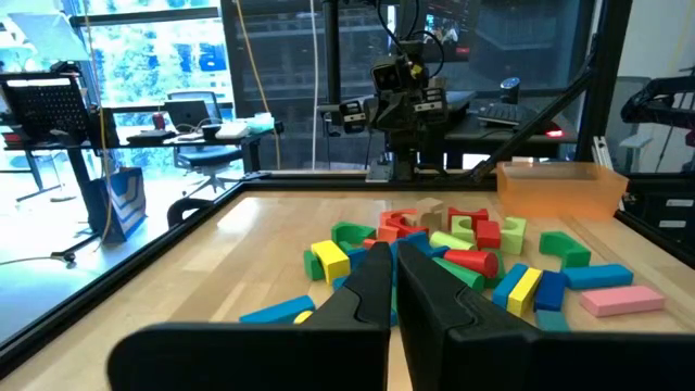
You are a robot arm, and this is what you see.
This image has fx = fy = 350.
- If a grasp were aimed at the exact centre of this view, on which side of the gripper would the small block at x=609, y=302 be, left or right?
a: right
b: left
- a
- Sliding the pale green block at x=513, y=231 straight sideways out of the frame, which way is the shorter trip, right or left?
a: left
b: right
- b
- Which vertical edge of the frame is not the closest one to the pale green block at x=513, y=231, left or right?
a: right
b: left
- b
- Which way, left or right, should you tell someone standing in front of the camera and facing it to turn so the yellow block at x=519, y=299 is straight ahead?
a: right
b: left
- b
